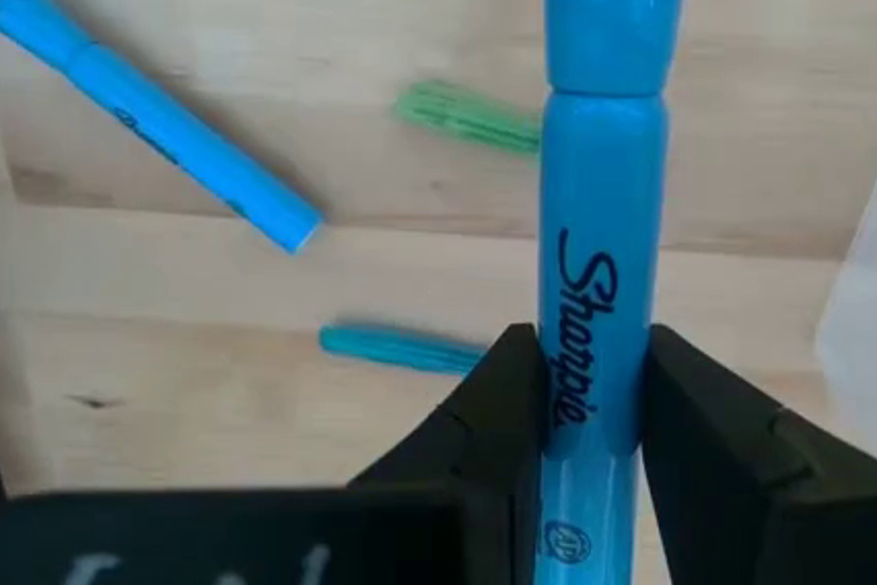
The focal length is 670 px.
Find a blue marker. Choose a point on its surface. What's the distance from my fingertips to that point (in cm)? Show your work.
Where the fingertips would meet: at (594, 362), depth ≈ 11.0 cm
Blue marker: at (36, 23), depth ≈ 20.9 cm
Forward = object depth - fingertip depth = 20.9 - 11.0 = 9.9 cm
Right of the fingertips ≈ -16.8 cm
Down from the fingertips ≈ -8.9 cm
Straight-line distance = √(forward² + right² + down²) = √(9.9² + (-16.8)² + (-8.9)²) = 21.4 cm
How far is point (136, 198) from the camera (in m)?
0.246
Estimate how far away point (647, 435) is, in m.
0.093
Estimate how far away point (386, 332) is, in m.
0.262
